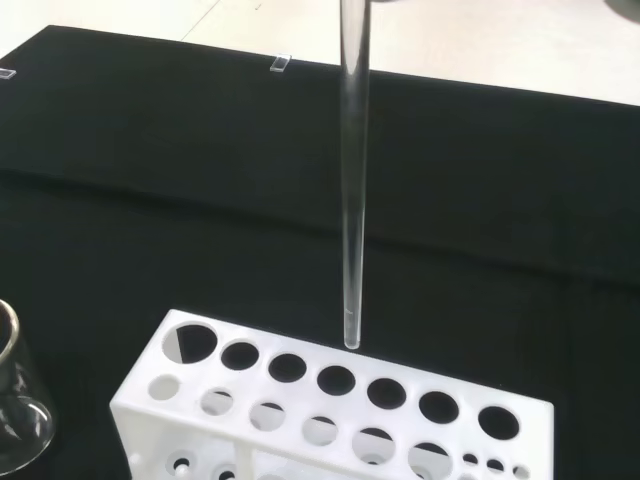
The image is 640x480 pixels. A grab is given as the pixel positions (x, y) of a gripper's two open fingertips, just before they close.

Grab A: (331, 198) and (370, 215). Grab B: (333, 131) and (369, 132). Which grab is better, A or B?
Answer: A

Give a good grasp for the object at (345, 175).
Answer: [[331, 220], [373, 222]]

